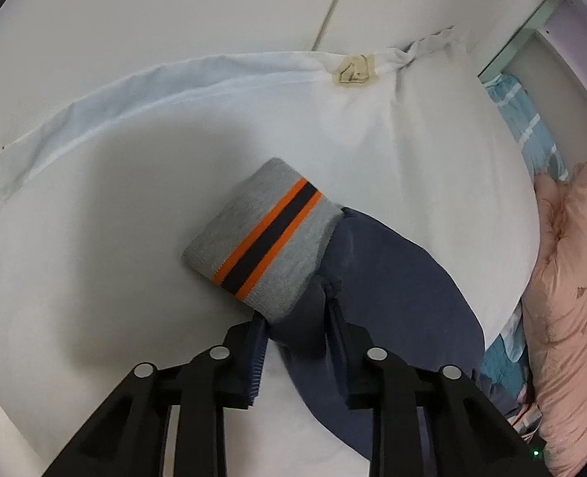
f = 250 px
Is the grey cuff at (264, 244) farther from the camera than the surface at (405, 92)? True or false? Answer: false
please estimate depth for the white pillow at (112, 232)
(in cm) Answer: 11.7 cm, roughly.
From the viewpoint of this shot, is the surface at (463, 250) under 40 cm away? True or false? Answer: true
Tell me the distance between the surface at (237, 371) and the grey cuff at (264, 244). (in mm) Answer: roughly 67 mm
